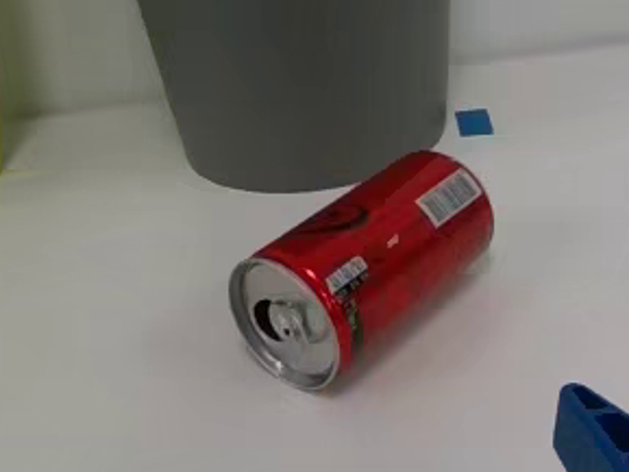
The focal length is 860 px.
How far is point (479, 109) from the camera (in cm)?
51.3
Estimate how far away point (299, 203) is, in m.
0.442
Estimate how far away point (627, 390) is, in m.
0.283
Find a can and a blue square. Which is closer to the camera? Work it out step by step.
Can: pixel (305, 307), depth ≈ 29.1 cm
Blue square: pixel (469, 122), depth ≈ 50.0 cm
Comparison: 29.1 < 50.0
Answer: can
